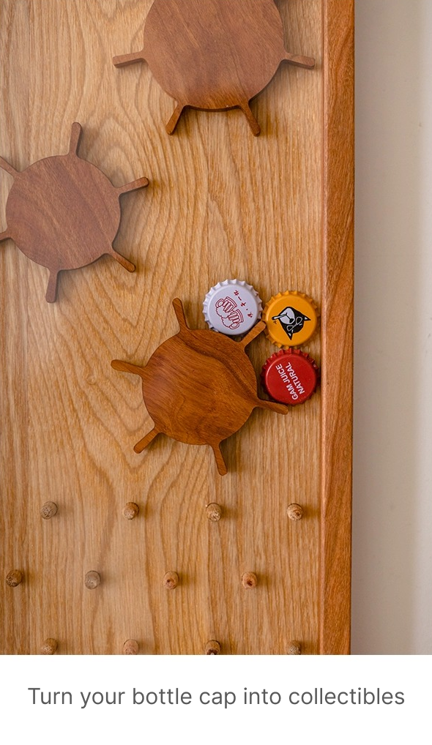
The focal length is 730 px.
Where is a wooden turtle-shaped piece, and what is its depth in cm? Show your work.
Position in the image: (199, 387)
Edges: (113, 362), (285, 411)
Size in pixels = √((285 − 113)² + (411 − 362)²) = 179 px
Actual size ≈ 9.6 cm
Distance = focal length × actual size ÷ size in pixels = 730 × 9.6 ÷ 179 = 39.2 cm
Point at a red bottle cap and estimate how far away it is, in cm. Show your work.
Position in the image: (290, 376)
Edges: (265, 363), (314, 389)
Size in pixels = √((314 − 265)² + (389 − 363)²) = 55 px
Actual size ≈ 3.0 cm
Distance = focal length × actual size ÷ size in pixels = 730 × 3.0 ÷ 55 = 39.8 cm
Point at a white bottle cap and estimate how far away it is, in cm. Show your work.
Position in the image: (231, 307)
Edges: (204, 314), (261, 301)
Size in pixels = √((261 − 204)² + (314 − 301)²) = 58 px
Actual size ≈ 3.1 cm
Distance = focal length × actual size ÷ size in pixels = 730 × 3.1 ÷ 58 = 39.0 cm
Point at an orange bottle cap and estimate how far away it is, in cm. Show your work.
Position in the image: (290, 318)
Edges: (281, 346), (298, 292)
Size in pixels = √((298 − 281)² + (346 − 292)²) = 57 px
Actual size ≈ 3.1 cm
Distance = focal length × actual size ÷ size in pixels = 730 × 3.1 ÷ 57 = 39.7 cm
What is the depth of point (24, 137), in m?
0.401
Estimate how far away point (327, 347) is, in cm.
39.3
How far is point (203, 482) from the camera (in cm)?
40.9
